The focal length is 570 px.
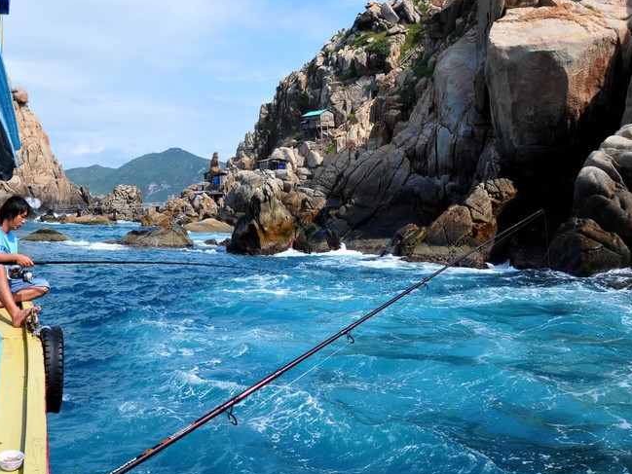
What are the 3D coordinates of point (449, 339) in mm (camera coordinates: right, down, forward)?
(2792, 2138, 11933)

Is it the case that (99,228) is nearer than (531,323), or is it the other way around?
(531,323)

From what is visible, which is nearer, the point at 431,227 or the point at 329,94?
the point at 431,227

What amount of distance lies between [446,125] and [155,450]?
2900 cm

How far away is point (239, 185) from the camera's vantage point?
57.5 meters

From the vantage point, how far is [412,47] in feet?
218

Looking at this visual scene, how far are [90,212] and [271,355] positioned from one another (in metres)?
71.0

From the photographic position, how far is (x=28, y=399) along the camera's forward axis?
4.31 metres

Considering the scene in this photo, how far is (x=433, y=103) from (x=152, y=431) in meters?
29.6

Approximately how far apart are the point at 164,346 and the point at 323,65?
69.5 m

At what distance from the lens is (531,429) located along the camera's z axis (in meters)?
7.41

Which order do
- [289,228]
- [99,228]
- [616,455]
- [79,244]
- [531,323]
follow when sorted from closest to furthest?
[616,455], [531,323], [289,228], [79,244], [99,228]

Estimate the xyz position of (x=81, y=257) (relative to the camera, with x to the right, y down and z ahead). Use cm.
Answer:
(-1155, 100, 2819)

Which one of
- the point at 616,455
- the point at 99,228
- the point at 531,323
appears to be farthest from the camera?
the point at 99,228

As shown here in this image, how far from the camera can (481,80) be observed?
91.3 feet

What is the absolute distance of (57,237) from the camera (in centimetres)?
3911

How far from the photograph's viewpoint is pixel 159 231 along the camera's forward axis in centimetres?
3561

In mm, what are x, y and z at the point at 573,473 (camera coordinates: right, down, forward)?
(2790, 2567, 6185)

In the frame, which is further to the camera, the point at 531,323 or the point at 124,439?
the point at 531,323

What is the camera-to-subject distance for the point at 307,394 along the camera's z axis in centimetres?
887

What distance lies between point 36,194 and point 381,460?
78137 millimetres

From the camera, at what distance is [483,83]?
91.0 ft

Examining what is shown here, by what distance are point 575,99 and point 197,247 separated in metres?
22.0
